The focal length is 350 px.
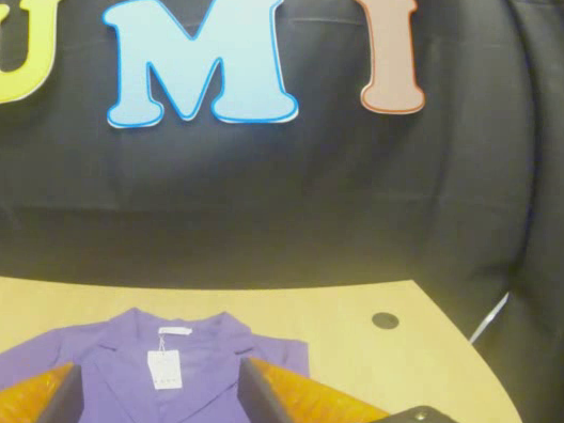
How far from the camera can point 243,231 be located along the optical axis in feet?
2.18

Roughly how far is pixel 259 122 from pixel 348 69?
21.4 cm

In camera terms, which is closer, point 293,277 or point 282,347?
point 282,347

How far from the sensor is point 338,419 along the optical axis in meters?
0.10

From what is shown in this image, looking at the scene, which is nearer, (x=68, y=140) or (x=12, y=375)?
(x=12, y=375)

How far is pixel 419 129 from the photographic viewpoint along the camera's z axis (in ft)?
2.15

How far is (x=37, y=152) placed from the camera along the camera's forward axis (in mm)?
560

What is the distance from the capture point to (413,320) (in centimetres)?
62.0

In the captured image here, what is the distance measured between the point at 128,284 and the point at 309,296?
1.266ft

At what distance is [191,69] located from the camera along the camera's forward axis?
22.10 inches

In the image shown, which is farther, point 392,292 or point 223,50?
point 392,292

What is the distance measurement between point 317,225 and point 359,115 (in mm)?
254

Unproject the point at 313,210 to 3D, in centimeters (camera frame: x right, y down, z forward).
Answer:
(6.3, -0.1, 67.4)

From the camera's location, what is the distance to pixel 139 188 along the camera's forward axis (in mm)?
611

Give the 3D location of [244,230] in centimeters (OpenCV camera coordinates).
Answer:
(-7.3, 4.1, 66.4)

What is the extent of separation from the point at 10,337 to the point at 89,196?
0.35 meters

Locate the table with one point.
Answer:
(428, 374)

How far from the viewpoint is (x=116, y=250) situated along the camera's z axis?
0.64 meters
